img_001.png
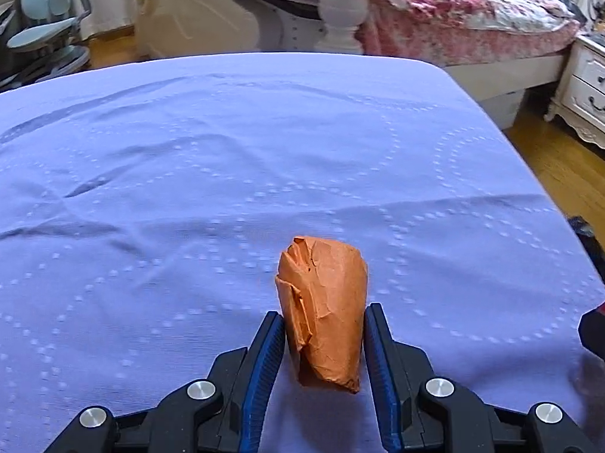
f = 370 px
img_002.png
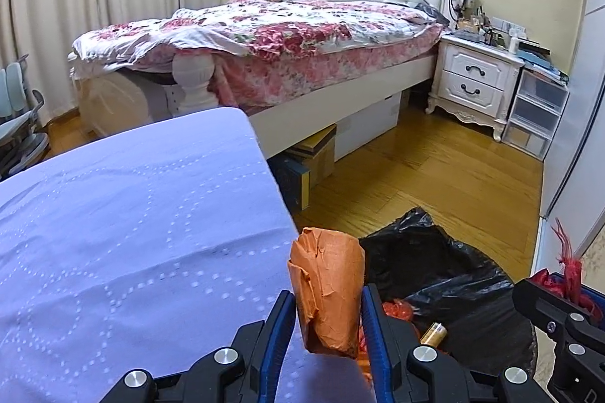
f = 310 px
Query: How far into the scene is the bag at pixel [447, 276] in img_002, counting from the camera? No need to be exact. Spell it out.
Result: Fifteen inches.
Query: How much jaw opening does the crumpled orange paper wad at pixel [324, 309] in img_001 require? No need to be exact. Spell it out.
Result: One inch.
